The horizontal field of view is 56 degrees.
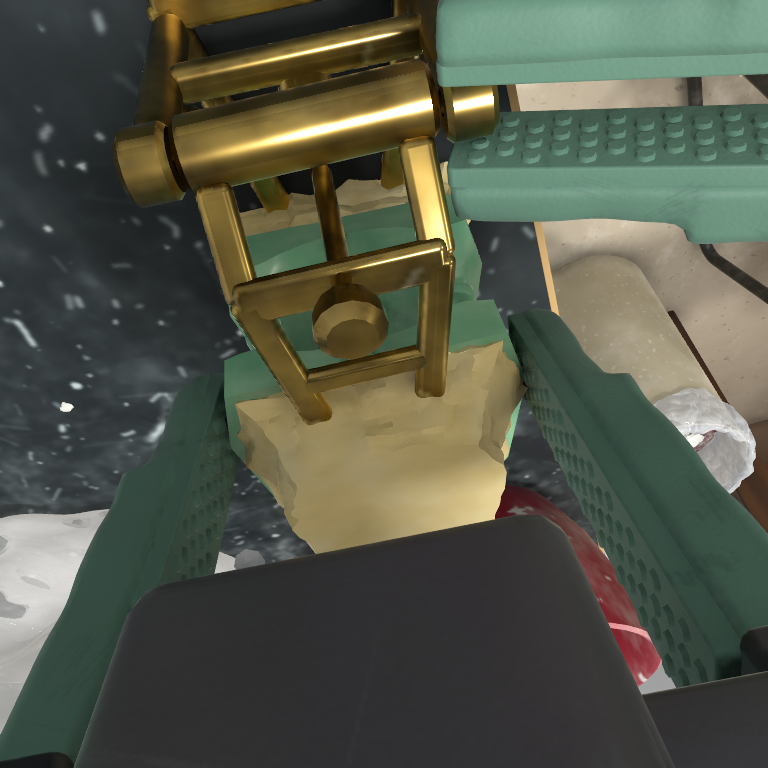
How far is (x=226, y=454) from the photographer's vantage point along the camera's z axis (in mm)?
151

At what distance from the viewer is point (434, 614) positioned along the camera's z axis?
43 mm

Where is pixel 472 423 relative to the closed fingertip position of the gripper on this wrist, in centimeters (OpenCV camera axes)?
(2.0, 1.0, -3.0)

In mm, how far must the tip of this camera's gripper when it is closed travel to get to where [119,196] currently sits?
77

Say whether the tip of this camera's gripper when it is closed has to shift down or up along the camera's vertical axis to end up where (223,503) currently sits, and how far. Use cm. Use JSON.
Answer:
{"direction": "down", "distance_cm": 2.5}

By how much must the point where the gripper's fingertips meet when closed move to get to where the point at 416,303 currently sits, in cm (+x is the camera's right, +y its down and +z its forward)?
(1.1, -1.9, 1.7)

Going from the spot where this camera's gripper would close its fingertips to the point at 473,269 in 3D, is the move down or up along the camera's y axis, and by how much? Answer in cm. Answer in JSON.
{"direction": "up", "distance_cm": 2.6}

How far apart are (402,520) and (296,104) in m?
0.085

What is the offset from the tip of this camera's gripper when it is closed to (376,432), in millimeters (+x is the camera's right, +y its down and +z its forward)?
(1, 11, -32)

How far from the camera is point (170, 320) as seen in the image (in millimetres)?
209

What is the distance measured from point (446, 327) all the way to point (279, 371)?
0.101 ft

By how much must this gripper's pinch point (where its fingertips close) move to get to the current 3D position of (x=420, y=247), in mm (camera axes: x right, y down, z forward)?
(9, -20, -53)

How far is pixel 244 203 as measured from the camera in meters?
0.184

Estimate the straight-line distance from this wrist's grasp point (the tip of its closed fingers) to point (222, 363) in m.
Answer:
0.074

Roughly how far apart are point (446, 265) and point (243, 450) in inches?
2.56

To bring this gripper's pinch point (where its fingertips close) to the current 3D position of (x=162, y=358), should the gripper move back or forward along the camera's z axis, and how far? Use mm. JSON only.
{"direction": "forward", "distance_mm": 52}

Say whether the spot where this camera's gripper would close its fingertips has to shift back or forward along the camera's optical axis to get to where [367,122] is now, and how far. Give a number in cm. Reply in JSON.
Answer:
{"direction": "back", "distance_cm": 5.8}

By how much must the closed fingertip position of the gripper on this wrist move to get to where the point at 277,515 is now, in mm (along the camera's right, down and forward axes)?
(-41, 56, 126)

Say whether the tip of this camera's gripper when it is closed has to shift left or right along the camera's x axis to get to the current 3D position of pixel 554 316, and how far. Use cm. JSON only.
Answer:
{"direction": "right", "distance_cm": 4.0}

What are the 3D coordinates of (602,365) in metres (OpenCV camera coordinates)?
(0.340, -0.029, 1.119)
